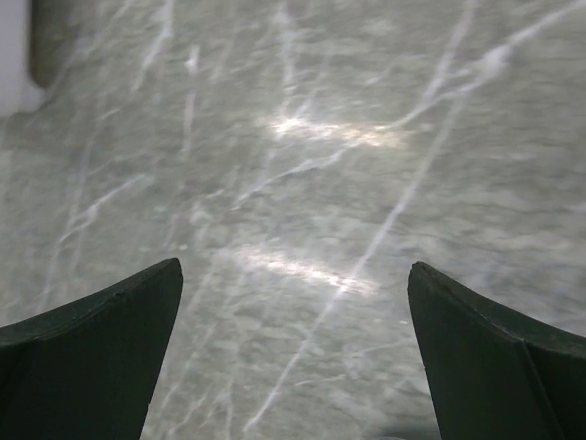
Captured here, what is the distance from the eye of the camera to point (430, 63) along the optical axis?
25.5 cm

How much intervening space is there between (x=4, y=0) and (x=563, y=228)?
497mm

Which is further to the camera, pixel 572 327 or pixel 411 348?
pixel 411 348

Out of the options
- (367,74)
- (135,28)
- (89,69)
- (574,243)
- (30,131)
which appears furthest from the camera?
(30,131)

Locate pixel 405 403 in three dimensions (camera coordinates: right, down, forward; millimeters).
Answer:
(83, 135, 287)

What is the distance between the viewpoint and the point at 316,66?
28.9cm

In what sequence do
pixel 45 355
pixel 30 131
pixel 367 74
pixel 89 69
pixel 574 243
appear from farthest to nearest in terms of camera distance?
pixel 30 131
pixel 89 69
pixel 367 74
pixel 574 243
pixel 45 355

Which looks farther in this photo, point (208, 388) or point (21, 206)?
point (21, 206)

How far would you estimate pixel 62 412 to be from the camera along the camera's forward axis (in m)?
0.081

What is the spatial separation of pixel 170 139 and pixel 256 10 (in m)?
0.131

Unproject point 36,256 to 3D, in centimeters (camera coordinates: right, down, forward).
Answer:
(-29.7, 4.2, 46.4)

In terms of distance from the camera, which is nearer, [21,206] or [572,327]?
[572,327]

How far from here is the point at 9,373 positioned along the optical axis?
0.220 ft

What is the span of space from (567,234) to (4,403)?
0.886 ft

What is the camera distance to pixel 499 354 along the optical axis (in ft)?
0.250

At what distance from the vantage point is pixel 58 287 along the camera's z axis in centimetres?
45.3

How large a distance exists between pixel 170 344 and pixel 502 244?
1.006ft

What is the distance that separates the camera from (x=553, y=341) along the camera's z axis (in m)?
0.073

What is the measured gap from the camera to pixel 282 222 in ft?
1.037

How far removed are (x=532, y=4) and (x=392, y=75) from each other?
0.088 metres

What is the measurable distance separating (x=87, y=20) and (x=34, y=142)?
0.149 meters

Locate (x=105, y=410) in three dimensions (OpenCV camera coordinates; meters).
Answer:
(-0.046, 0.047, 0.097)

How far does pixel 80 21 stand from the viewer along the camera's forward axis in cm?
39.1
